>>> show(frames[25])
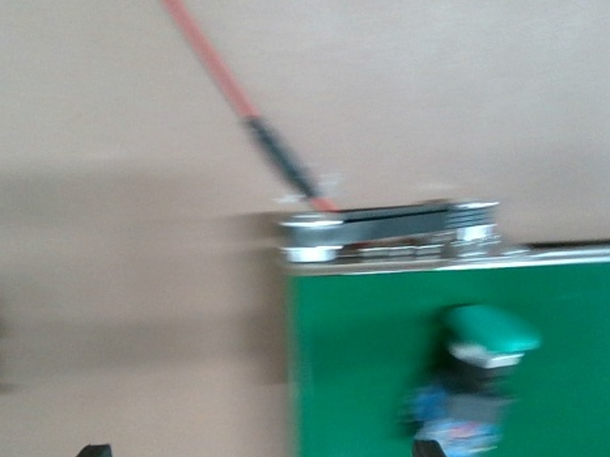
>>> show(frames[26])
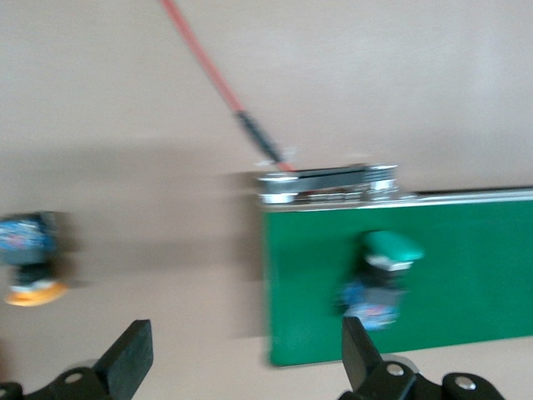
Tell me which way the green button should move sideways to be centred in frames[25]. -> left
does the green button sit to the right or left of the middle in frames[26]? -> right
